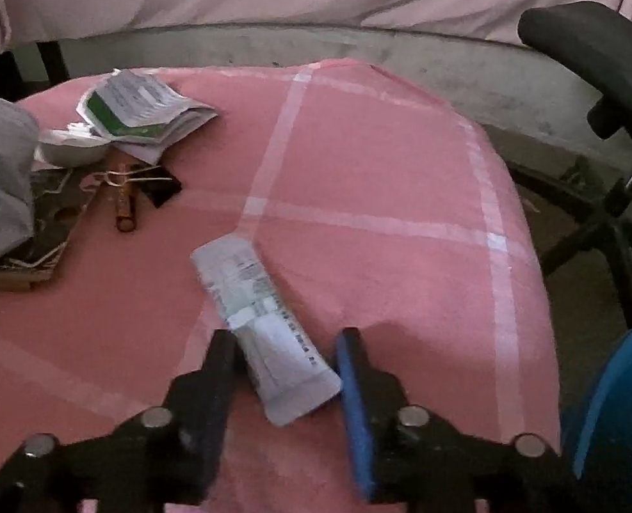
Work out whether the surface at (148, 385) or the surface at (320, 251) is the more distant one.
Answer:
the surface at (320, 251)
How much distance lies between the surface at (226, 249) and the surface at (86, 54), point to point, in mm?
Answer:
1353 millimetres
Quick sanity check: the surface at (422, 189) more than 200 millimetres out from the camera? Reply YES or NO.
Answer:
NO
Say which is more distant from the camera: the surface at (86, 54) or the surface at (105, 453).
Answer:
the surface at (86, 54)
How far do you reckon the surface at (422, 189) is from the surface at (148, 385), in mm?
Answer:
135 millimetres
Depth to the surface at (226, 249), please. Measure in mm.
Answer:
138 millimetres
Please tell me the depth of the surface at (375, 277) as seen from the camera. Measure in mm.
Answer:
137 millimetres
